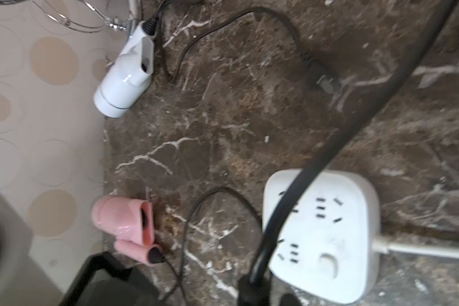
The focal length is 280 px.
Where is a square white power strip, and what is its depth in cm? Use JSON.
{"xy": [325, 258], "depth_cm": 22.7}
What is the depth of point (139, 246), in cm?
47.1
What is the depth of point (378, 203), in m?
0.224
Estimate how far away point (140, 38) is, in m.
0.476
